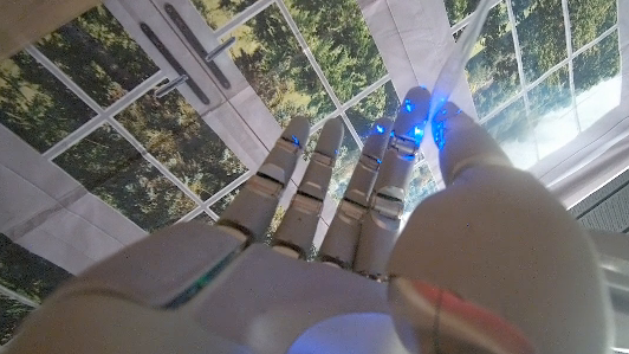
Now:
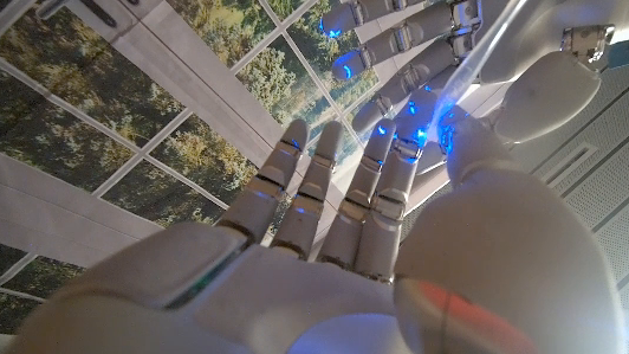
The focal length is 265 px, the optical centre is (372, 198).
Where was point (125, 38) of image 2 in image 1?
[214, 113]
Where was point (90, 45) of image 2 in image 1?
[186, 117]
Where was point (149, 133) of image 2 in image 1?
[213, 189]
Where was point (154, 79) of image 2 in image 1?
[228, 146]
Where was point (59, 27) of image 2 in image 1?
[167, 103]
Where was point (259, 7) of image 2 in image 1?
[325, 93]
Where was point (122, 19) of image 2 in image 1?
[214, 99]
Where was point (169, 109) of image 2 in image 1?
[234, 170]
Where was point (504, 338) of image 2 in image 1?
moved
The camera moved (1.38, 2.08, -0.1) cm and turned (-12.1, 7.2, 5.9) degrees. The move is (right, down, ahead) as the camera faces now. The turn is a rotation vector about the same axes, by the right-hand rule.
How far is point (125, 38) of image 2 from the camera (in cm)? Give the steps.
In image 1: (214, 113)
Lens distortion: small, but non-square pixels can throw off triangulation
Depth by eye ≈ 38.7 cm
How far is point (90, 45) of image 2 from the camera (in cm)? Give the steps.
In image 1: (186, 117)
Lens distortion: small, but non-square pixels can throw off triangulation
Depth by eye ≈ 37.7 cm
